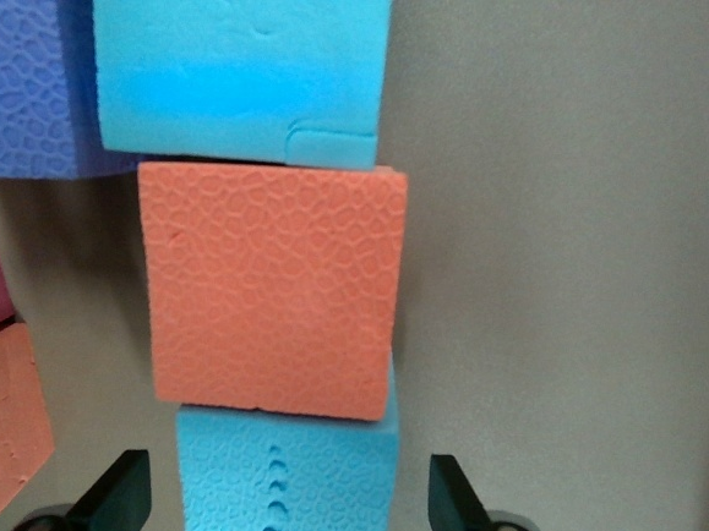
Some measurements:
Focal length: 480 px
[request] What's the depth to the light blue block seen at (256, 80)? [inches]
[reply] 3.8
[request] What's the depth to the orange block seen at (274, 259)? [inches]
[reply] 4.2
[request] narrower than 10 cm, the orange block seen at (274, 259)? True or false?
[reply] True.
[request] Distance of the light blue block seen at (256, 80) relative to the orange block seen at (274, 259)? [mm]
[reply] 37
